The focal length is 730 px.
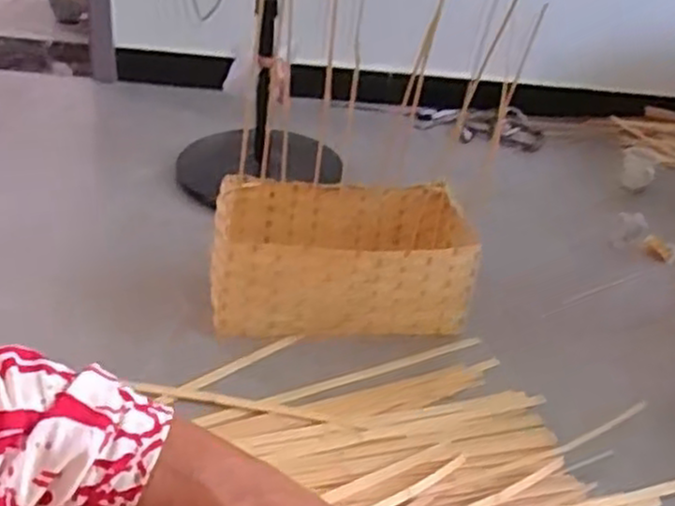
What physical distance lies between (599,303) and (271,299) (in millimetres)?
661

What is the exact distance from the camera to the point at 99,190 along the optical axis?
164.6 centimetres

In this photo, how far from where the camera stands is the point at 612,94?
7.197 ft

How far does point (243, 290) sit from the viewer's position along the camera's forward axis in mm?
1159

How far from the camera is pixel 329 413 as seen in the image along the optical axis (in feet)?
3.576

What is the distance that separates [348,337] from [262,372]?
16.1 centimetres

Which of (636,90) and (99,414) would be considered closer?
(99,414)

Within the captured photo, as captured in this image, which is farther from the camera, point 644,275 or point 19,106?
point 19,106

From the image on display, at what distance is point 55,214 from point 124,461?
4.810 feet

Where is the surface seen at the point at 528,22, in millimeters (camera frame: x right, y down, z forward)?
(512, -619, 1966)

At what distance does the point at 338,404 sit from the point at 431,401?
14.9 cm

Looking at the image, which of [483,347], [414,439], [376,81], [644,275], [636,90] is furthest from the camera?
[636,90]

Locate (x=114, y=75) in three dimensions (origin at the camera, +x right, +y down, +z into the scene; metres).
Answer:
(-0.640, -0.510, 2.112)

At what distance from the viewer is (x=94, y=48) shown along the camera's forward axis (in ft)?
7.365

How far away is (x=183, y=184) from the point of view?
1.641 meters

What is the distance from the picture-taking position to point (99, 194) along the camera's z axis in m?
1.646

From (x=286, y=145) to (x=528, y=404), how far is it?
83.6 cm

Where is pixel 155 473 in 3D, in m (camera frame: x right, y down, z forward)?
(-0.074, 0.090, 0.297)

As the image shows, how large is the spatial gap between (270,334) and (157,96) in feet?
2.942

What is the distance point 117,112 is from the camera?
5.745ft

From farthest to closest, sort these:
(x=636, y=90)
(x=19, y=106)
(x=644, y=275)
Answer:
(x=636, y=90) → (x=19, y=106) → (x=644, y=275)

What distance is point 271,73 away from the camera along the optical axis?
155.7 cm

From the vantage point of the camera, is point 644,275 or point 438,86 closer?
point 644,275
